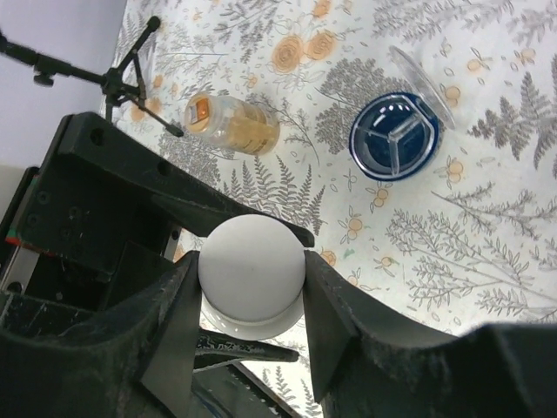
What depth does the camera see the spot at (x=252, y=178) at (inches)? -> Around 16.8 in.
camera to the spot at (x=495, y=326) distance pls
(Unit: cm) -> About 3.7 cm from the camera.
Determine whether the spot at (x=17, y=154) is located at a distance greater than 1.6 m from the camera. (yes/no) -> no
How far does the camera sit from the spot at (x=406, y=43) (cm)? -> It's about 33.2 cm away.
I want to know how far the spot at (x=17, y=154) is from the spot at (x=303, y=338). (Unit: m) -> 0.609 m or so.
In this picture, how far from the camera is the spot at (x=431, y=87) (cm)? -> The depth is 31.8 cm.
